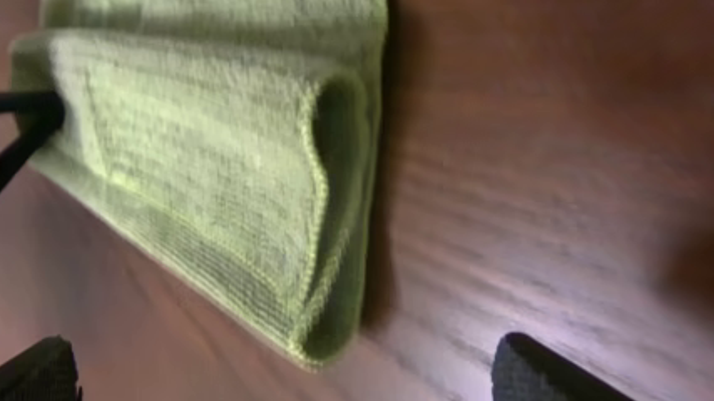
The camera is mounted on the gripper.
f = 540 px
* **end effector tip to the cloth near (209, 55) distance:** 0.115 m
